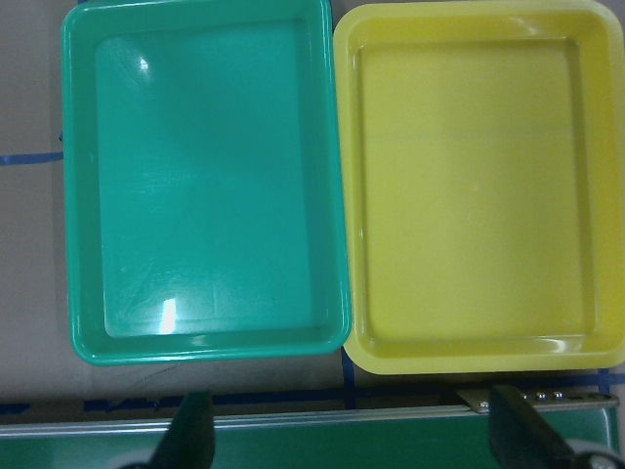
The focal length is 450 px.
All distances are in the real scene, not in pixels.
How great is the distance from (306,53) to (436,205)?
0.617 ft

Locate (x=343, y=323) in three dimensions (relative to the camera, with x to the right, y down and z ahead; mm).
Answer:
(25, 76, 389)

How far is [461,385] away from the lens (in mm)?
418

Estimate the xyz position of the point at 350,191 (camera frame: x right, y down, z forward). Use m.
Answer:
(0.031, -0.038, 0.401)

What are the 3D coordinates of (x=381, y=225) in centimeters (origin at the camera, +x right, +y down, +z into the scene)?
(6.2, -0.9, 42.4)

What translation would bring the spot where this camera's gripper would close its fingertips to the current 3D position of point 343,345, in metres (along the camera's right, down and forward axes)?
(0.013, 0.038, 0.234)

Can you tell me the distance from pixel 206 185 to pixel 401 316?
0.22 m

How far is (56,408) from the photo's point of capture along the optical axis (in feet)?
1.38

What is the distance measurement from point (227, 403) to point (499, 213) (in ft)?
1.01

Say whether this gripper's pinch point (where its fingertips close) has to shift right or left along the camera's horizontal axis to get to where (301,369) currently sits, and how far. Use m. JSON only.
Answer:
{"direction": "left", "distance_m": 0.024}

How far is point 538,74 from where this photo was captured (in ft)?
1.41

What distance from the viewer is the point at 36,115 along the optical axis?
434mm

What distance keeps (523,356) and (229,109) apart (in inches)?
13.56

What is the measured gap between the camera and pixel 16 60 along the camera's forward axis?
0.44 meters

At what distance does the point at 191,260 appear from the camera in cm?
42.1

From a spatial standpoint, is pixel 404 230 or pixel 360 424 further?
pixel 404 230

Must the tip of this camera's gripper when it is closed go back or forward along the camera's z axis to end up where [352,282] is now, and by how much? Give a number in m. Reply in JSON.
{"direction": "forward", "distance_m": 0.236}

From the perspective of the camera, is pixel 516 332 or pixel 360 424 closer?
pixel 360 424

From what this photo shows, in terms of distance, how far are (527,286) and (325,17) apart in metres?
0.31

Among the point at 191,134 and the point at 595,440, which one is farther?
the point at 191,134

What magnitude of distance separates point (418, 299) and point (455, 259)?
5.1 centimetres

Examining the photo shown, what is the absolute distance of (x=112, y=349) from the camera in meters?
0.41

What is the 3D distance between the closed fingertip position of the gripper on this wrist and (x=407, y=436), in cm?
22.0

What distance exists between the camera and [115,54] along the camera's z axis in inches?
17.02

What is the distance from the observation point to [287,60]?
0.43 metres
